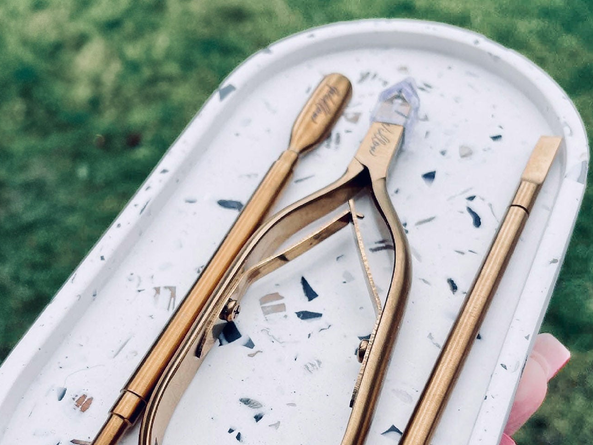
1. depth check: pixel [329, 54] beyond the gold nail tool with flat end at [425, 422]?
Yep.
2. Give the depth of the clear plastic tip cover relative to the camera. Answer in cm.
27.9 centimeters.
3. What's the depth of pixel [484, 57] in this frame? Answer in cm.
29.2 centimeters.
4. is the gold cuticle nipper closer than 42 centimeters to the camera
Yep.
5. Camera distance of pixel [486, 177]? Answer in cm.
27.8 centimeters.
